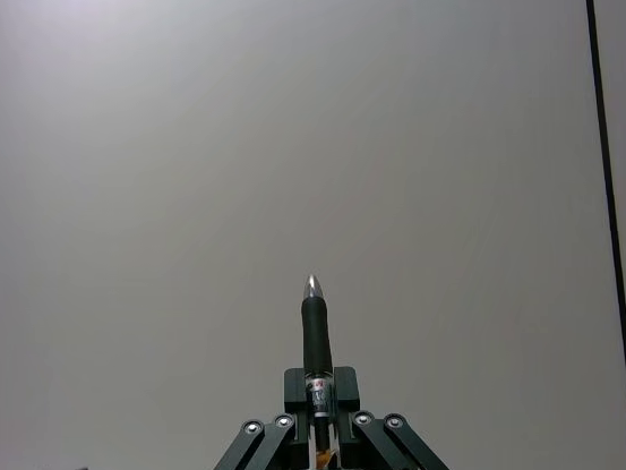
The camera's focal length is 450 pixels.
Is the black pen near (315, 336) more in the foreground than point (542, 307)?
yes
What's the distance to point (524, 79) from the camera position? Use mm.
approximately 306 mm
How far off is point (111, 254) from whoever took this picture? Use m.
approximately 0.554 m
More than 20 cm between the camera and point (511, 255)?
yes
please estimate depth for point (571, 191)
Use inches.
approximately 11.5 in
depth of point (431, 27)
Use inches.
approximately 13.4 in
